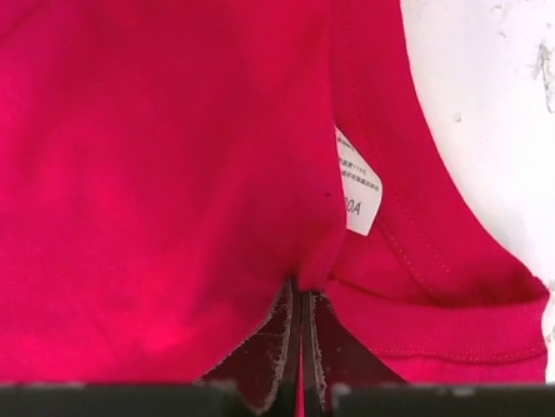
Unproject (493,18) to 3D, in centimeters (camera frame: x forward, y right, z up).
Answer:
(14.7, 6.6, 5.8)

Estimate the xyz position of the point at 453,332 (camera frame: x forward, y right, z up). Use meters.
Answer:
(0.152, 0.056, -0.040)

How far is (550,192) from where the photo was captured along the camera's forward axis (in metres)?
0.157

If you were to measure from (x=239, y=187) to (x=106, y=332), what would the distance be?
0.060 meters

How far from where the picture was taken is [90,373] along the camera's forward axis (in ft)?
0.496

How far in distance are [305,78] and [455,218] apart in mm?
64

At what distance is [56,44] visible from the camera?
0.135 meters

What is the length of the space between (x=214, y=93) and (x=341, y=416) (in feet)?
0.387

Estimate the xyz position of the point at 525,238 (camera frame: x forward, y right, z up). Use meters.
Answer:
(0.159, 0.084, -0.010)

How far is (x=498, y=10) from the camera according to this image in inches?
5.77

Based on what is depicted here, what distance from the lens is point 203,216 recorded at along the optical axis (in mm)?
144

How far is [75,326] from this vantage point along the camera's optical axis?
0.488 feet

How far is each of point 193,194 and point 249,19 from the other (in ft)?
0.168

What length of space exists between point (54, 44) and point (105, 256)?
0.059m

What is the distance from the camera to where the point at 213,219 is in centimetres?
14.4

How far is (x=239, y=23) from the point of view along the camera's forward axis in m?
0.137

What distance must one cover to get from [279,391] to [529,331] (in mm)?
113

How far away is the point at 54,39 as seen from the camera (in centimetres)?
13.4
